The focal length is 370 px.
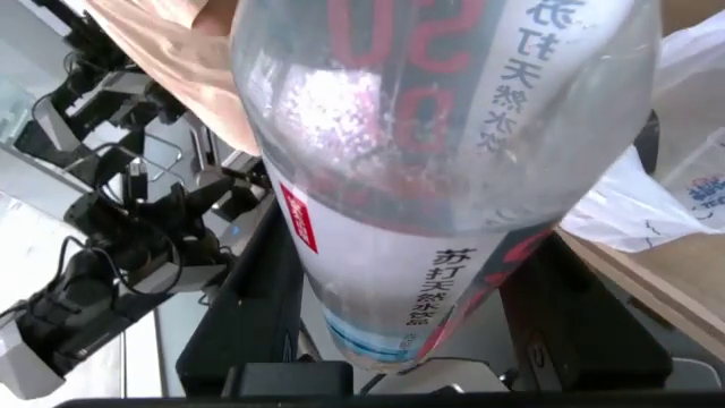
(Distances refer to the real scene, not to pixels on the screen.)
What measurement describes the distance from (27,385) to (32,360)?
0.135 feet

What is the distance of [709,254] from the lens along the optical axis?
41.2cm

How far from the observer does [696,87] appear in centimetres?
43.8

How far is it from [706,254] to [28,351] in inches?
35.51

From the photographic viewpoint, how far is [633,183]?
1.390 ft

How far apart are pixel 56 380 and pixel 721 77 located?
995 mm

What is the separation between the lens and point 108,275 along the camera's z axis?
54.7 centimetres

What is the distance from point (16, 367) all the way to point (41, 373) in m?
0.033

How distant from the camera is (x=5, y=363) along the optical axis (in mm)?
520

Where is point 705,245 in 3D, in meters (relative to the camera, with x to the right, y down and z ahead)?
(0.397, 0.051, 0.420)

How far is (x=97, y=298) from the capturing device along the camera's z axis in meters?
0.545

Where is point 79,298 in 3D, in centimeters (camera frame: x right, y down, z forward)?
(-41.4, 14.4, 53.4)

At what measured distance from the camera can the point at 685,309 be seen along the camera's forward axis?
0.409 metres

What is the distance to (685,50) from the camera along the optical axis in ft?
1.386
